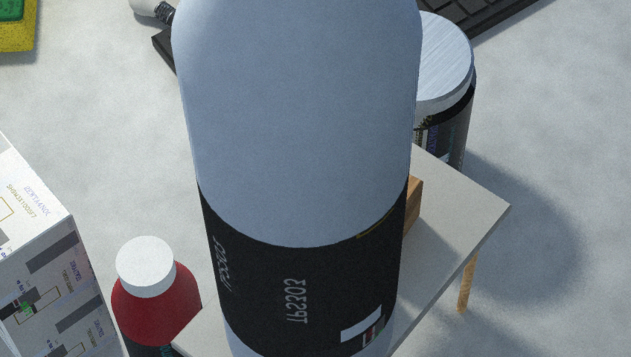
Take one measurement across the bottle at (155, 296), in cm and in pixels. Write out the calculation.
Physical size ~ 4.8 cm
Endpoints: (111, 296), (199, 296)
Size in the image = 199 - 111 = 88 px
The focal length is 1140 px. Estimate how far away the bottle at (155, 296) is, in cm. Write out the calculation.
Distance = focal length * physical size / size in the image = 1140 * 4.8 / 88 = 62.2 cm
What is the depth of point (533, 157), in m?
0.784
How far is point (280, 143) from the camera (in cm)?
38.2
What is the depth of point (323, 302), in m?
0.483
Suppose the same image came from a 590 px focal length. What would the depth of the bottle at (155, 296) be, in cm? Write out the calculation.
Distance = focal length * physical size / size in the image = 590 * 4.8 / 88 = 32.2 cm
